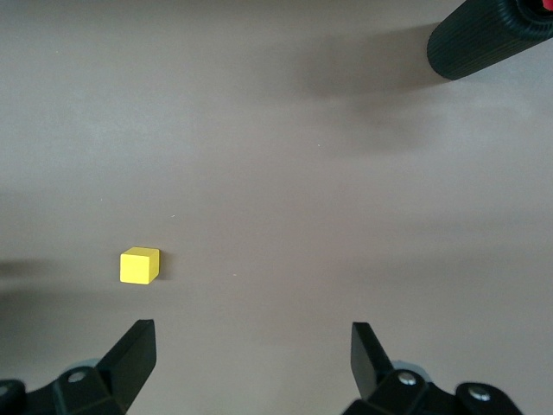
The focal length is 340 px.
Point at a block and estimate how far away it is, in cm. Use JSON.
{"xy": [139, 265], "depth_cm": 55.2}
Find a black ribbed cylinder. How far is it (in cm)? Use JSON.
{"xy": [484, 39], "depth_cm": 39.7}
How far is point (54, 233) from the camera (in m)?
0.604
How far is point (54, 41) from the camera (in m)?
0.554
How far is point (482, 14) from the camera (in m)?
0.380
